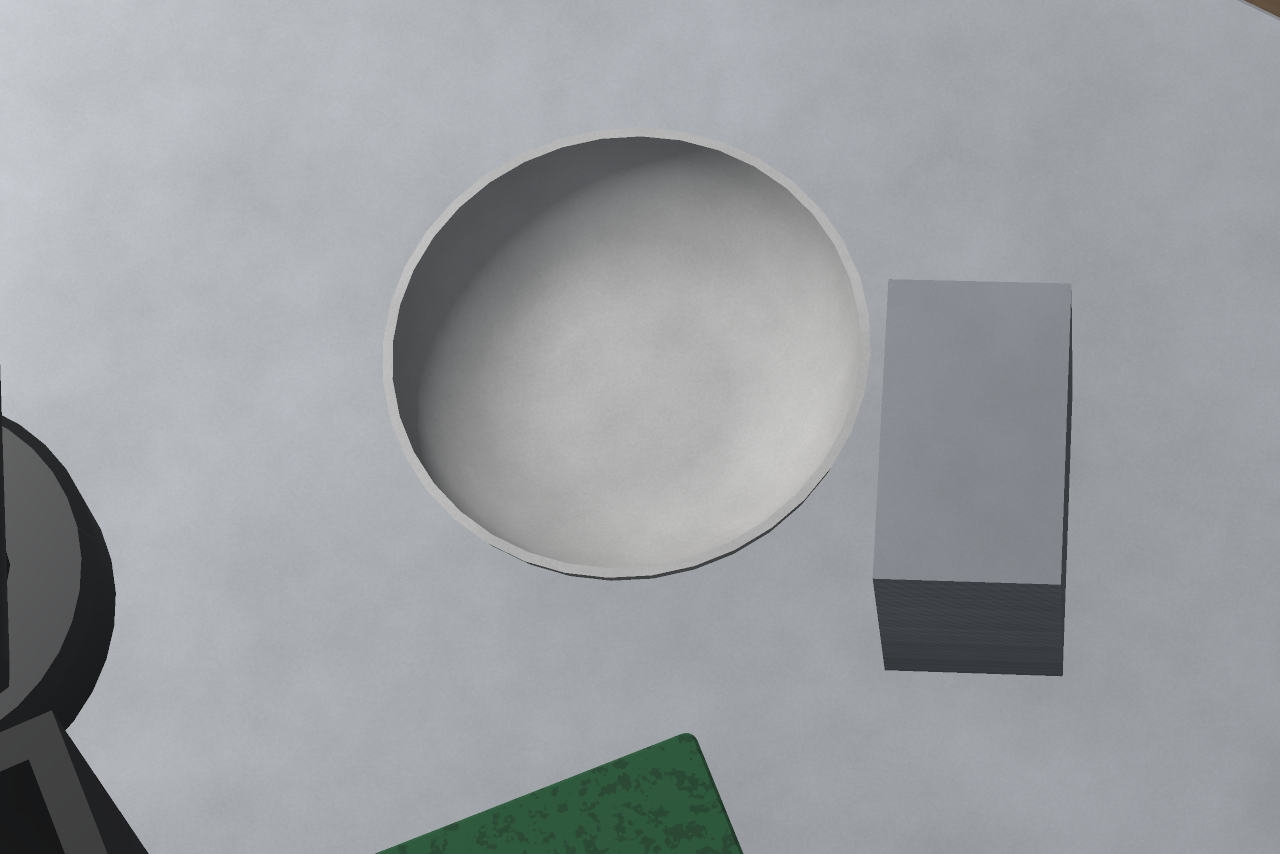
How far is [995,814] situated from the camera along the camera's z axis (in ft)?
4.213

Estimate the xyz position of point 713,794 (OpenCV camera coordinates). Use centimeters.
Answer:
(2.1, 10.6, 125.7)

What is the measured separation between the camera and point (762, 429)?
133.3 centimetres

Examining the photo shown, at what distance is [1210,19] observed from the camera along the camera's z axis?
137.8cm

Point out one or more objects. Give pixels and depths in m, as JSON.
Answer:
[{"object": "block", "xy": [974, 477], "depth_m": 1.242}]

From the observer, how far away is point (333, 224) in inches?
54.31

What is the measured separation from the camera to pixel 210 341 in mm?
1368

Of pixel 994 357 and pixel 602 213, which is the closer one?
pixel 994 357

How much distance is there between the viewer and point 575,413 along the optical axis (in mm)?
1342

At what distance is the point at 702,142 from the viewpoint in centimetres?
133.5

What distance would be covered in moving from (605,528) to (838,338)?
0.091 m

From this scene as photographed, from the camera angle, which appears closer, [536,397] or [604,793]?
[604,793]

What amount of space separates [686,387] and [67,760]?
11.03 inches

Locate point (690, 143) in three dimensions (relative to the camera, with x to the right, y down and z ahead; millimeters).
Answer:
(15, -87, 1335)

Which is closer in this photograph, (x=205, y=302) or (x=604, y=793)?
(x=604, y=793)

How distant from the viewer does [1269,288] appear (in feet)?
4.397

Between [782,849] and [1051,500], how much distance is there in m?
0.137

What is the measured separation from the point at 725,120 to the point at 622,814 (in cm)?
24.4
